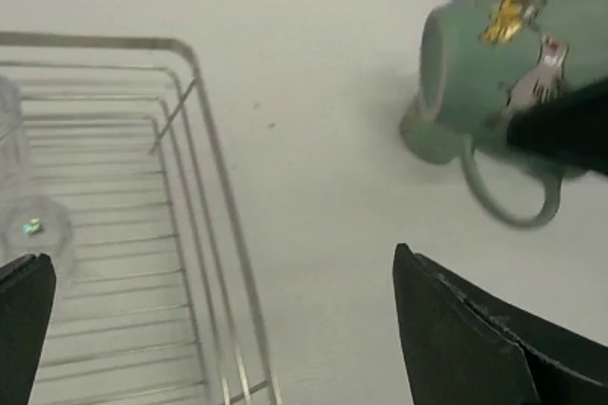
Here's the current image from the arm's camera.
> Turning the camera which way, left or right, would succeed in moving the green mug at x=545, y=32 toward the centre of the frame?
right
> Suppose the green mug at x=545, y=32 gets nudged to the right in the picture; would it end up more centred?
no
